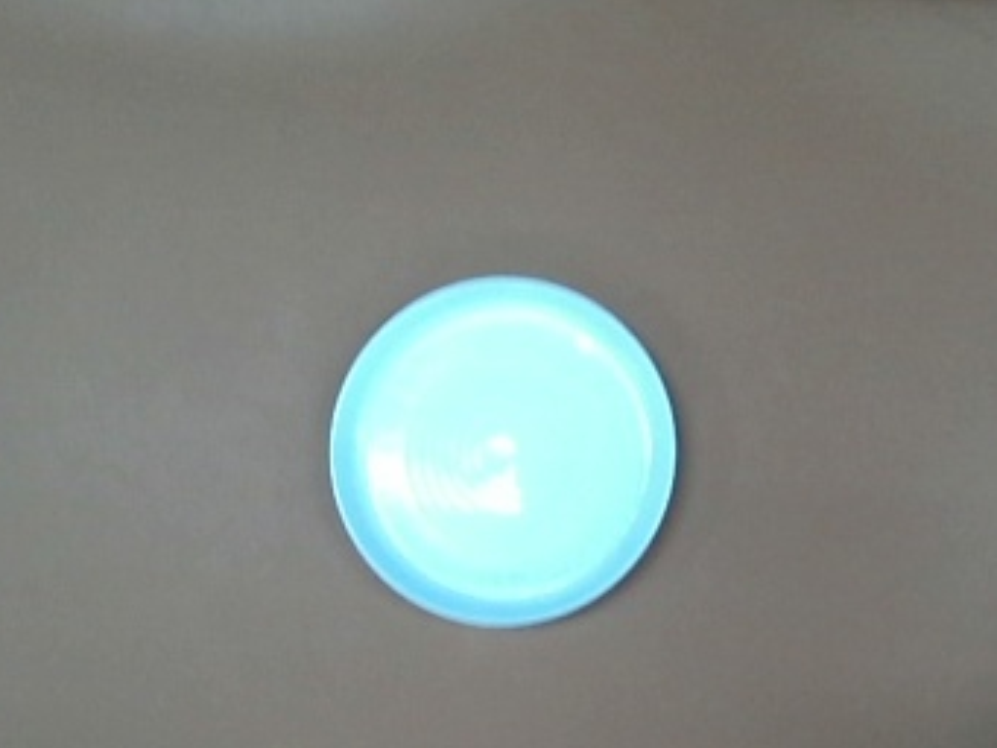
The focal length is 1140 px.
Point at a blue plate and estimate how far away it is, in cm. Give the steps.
Position in the image: (501, 445)
Edges: (502, 279), (502, 626)
Size in the image = 626 - 279 = 347 px
Physical size ≈ 18.7 cm
Depth = focal length × physical size / size in the image = 1140 × 18.7 / 347 = 61.4 cm
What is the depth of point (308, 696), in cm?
61.9
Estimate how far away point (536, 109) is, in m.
0.626
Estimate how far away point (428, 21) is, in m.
0.629
